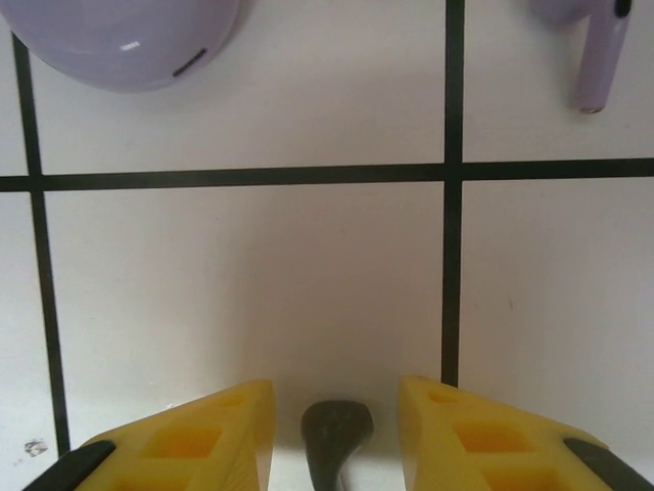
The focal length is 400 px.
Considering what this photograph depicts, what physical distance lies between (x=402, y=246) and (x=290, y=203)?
2.7 centimetres

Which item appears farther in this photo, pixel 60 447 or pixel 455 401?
pixel 60 447

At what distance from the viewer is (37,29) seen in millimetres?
76

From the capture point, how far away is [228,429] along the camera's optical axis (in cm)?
6.8

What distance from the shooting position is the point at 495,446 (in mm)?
72

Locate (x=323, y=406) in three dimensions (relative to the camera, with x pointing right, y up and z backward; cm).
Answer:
(-0.1, -3.7, -9.6)

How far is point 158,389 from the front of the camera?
0.102 m

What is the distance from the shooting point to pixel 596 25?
0.075 m

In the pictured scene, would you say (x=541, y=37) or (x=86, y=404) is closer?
(x=541, y=37)

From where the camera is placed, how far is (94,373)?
0.103 metres

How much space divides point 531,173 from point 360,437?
2.75 inches

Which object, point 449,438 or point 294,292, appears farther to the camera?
point 294,292

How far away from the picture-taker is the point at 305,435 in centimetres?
9.3

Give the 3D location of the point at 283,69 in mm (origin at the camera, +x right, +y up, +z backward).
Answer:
(-10, 40, -89)

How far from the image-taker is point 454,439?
0.063m

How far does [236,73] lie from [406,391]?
78 mm

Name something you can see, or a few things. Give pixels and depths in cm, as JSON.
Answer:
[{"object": "rounded lilac case", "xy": [128, 35], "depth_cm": 7.3}, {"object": "lilac earbud", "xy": [600, 56], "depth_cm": 7.7}, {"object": "black earbud", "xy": [336, 428], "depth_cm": 9.0}]
